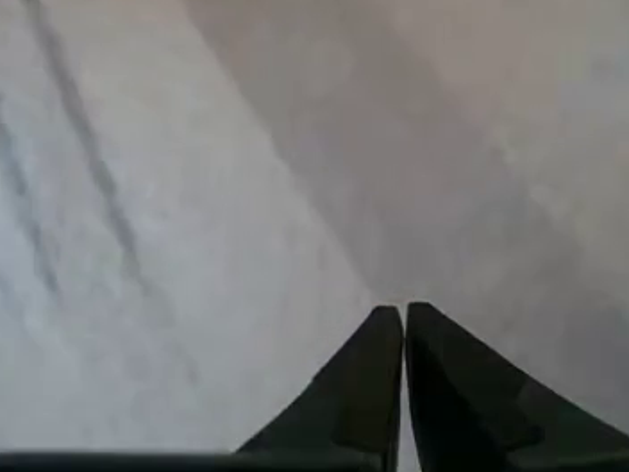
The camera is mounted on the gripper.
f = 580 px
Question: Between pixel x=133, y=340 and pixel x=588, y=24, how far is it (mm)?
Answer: 145 millimeters

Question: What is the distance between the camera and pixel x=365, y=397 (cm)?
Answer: 6.8 centimeters

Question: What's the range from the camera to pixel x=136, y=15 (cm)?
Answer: 19.2 centimeters

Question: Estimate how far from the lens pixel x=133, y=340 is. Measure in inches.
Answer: 6.7 inches

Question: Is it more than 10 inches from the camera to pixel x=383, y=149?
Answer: Nope

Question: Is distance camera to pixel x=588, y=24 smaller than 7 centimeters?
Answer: Nope

